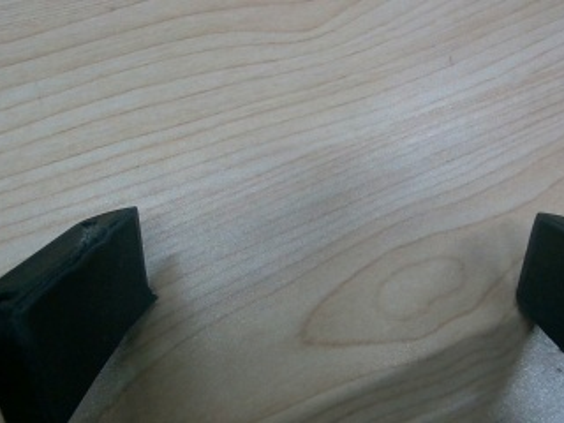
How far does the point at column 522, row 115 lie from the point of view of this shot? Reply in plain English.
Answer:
The camera is 11.7 centimetres from the point at column 522, row 115.
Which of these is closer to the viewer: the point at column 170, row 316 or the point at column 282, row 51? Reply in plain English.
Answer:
The point at column 170, row 316 is nearer the lens.
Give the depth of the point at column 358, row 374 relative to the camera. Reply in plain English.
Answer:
Depth: 8.8 centimetres.
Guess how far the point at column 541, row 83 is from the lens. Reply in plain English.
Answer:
The point at column 541, row 83 sits about 12.2 centimetres away.
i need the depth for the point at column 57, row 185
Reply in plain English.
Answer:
About 11.1 centimetres.
